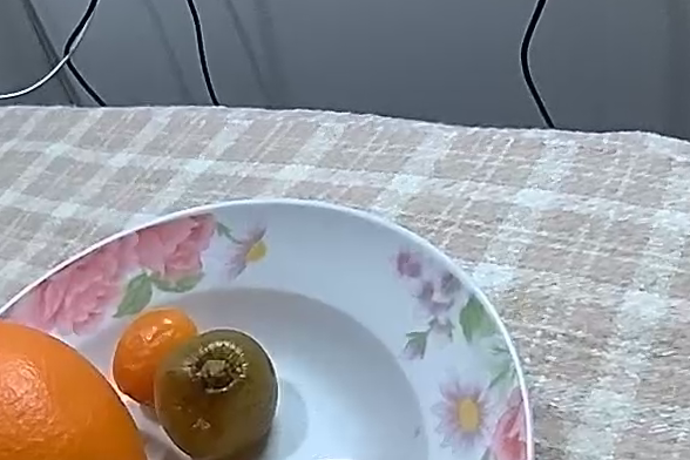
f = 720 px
Measured horizontally, which side edge of the photo is a longer distance from the brown round fruit at (x=220, y=378): left or right?
[A] left
[B] right
-> B
If this photo were flipped top to bottom, which half would the brown round fruit at (x=220, y=378) appear in, right or left?
[A] left
[B] right
-> A
